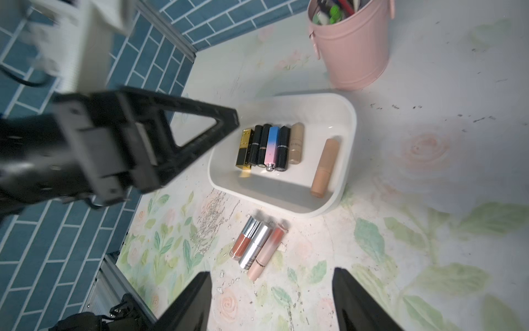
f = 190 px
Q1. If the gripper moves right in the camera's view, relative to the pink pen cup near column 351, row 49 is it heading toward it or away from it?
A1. toward it

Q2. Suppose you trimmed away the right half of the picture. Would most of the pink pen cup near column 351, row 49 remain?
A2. no

